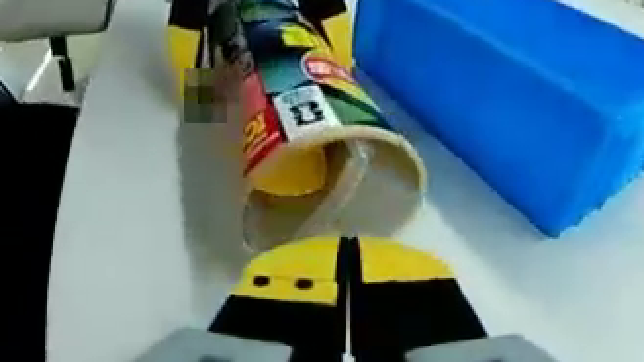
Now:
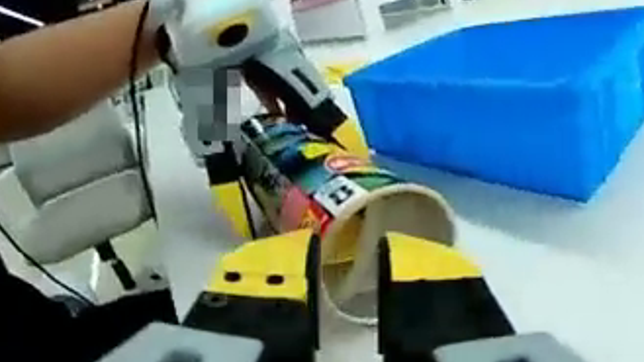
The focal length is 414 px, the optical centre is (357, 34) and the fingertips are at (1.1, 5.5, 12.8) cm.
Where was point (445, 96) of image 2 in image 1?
[457, 42]
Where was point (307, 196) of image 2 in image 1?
[266, 95]
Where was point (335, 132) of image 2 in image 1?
[326, 21]
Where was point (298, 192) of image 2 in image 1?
[258, 84]
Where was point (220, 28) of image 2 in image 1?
out of view
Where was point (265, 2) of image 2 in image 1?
out of view
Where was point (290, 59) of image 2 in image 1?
out of view
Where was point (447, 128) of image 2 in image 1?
[444, 75]
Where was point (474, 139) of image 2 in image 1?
[467, 102]
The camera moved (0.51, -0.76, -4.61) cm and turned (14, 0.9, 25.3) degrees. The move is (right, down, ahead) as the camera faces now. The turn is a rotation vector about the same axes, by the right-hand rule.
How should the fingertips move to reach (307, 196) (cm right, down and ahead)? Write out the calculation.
In image 1: (266, 95)
Lens distortion: too large to triangulate
Depth by eye ≈ 17.7 cm
Right of the camera ≈ -2.3 cm
Down from the camera ≈ 7.4 cm
From the fingertips = (right, down, depth) - fingertips = (-2.3, 7.4, 17.7) - (1.1, 5.5, 12.8) = (-3.4, 1.9, 4.9) cm
Would closing now pinch that exact spot? no
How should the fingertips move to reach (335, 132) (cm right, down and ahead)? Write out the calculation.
In image 1: (326, 21)
Lens distortion: small
Without the rotation = (326, 21) rotated by (-14, -0.9, -25.3) degrees = (339, 137)
Disparity in y = 137 - 132 = 5 px, too small to triangulate
Depth by eye ≈ 29.3 cm
Right of the camera ≈ -1.6 cm
Down from the camera ≈ 7.1 cm
From the fingertips = (right, down, depth) - fingertips = (-1.6, 7.1, 29.3) - (1.1, 5.5, 12.8) = (-2.7, 1.6, 16.5) cm
Would closing now pinch that exact spot? no
